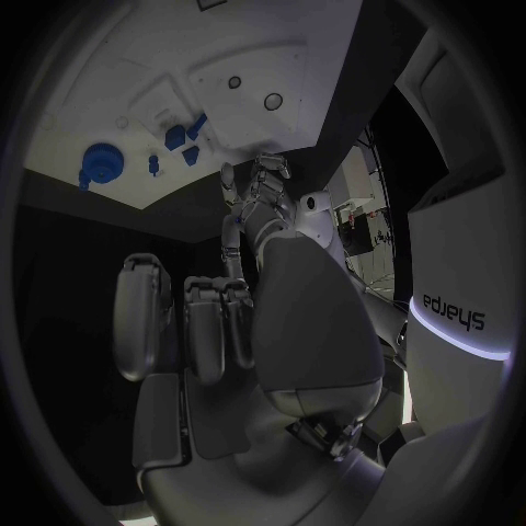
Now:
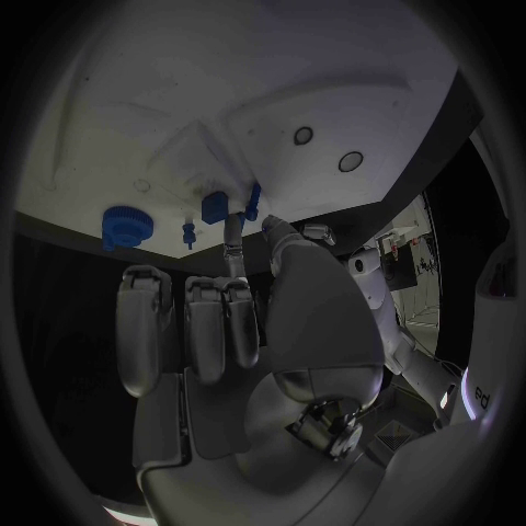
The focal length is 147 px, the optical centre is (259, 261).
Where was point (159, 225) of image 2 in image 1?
[128, 163]
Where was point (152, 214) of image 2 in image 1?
[124, 149]
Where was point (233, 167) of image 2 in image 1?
[189, 106]
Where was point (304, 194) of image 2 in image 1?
[243, 130]
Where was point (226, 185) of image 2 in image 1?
[184, 120]
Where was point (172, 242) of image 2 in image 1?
[137, 185]
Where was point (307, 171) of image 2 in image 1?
[241, 109]
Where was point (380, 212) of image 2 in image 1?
[319, 158]
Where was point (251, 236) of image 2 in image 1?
[205, 177]
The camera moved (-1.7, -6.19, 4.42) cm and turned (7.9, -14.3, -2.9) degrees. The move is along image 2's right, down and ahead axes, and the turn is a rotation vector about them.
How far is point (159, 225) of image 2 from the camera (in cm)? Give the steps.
Same point in image 1: (128, 163)
Lens distortion: too large to triangulate
Depth ≈ 15.5 cm
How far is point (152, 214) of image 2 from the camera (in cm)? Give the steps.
Same point in image 1: (124, 149)
Lens distortion: too large to triangulate
Depth ≈ 13.2 cm
